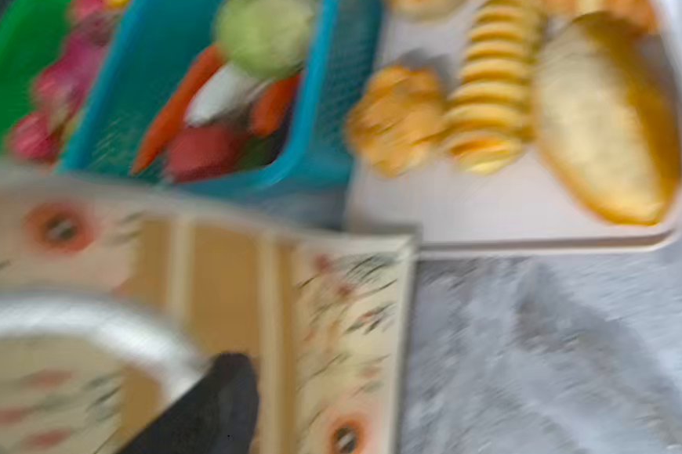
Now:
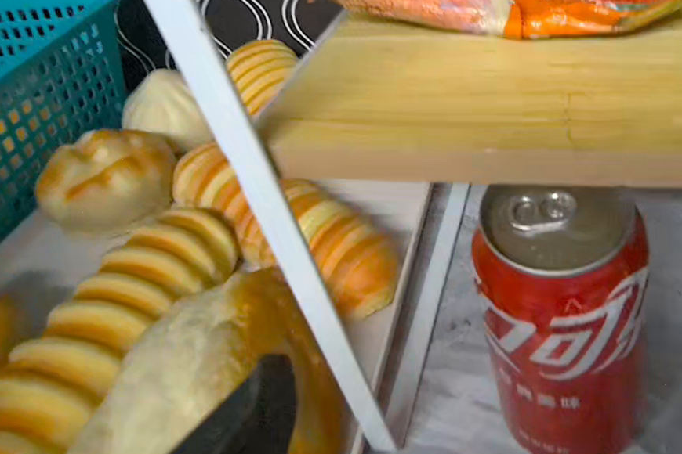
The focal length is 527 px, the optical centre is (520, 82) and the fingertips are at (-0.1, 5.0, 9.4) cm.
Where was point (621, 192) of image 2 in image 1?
out of view
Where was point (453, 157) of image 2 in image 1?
out of view
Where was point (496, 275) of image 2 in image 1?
out of view
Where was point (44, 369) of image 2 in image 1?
[484, 96]
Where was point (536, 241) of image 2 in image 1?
out of view
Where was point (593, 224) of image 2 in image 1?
out of view
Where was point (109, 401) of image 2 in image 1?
[542, 103]
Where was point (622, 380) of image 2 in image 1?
out of view
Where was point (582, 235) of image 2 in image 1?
out of view
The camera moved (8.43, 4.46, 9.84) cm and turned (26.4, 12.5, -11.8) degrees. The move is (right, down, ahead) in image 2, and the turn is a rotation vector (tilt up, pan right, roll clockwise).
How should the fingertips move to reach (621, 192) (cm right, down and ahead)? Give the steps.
Match in image 1: out of view, so can't triangulate
Depth: about 18.5 cm
Right of the camera: about 3.5 cm
Down from the camera: about 3.7 cm
From the fingertips = (right, down, depth) - fingertips = (3.5, 3.7, 18.5) - (-0.1, 5.0, 9.4) = (3.6, -1.3, 9.1) cm
Would closing now pinch that exact spot? no
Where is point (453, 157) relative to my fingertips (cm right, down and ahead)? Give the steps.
Match in image 1: out of view, so can't triangulate
Depth: about 14.2 cm
Right of the camera = (x - centre x) * depth / focal length = (453 - 520) * 14.2 / 527 = -1.8 cm
Down from the camera = (y - centre y) * depth / focal length = (157 - 82) * 14.2 / 527 = 2.0 cm
From the fingertips = (right, down, depth) - fingertips = (-1.8, 2.0, 14.2) - (-0.1, 5.0, 9.4) = (-1.7, -3.0, 4.8) cm
Would closing now pinch that exact spot? no
